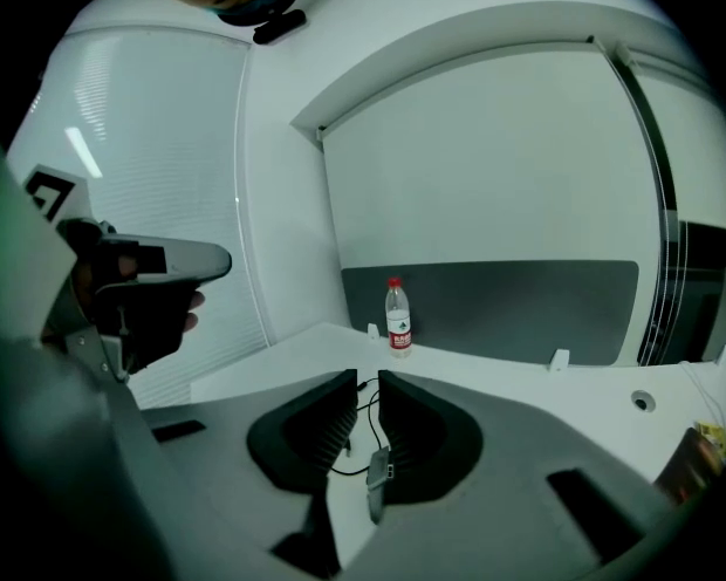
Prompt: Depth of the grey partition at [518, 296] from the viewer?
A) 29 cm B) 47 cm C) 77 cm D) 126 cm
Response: A)

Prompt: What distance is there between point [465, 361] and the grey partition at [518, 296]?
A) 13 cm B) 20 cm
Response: B)

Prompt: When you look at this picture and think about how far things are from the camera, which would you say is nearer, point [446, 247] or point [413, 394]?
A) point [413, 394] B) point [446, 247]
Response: A)

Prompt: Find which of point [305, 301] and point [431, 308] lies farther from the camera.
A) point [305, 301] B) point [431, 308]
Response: A)

